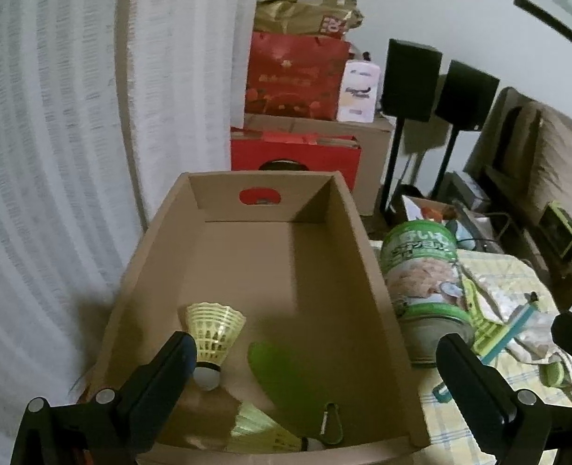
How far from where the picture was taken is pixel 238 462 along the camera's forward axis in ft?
0.423

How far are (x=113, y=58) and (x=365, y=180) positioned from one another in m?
0.652

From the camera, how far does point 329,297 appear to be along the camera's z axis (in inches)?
13.46

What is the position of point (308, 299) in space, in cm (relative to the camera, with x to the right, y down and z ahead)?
(2.7, 8.0, 33.9)

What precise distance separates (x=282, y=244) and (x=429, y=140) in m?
0.922

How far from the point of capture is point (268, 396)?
9.52 inches

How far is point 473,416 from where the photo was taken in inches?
2.37

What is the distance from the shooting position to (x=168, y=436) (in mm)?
202

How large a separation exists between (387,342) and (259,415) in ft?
0.378

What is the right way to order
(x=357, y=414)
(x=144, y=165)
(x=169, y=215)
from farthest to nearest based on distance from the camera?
1. (x=169, y=215)
2. (x=144, y=165)
3. (x=357, y=414)

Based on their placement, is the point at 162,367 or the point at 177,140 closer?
the point at 162,367

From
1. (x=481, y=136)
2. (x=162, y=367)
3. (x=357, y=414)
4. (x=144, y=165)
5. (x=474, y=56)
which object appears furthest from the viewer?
(x=481, y=136)

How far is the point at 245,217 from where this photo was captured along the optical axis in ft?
1.490

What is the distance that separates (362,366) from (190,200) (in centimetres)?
31.6

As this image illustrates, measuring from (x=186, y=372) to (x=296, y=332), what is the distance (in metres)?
0.222

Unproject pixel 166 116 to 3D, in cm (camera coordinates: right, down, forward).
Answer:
(-14.8, -14.2, 31.1)

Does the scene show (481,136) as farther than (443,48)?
Yes

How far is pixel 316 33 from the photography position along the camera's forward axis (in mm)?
547

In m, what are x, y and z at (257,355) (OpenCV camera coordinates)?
(-0.032, 0.125, 0.279)

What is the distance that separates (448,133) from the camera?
3.229ft

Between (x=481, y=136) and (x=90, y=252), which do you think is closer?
(x=90, y=252)

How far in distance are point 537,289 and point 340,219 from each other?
1.268 ft

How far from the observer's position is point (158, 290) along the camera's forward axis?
0.284 metres
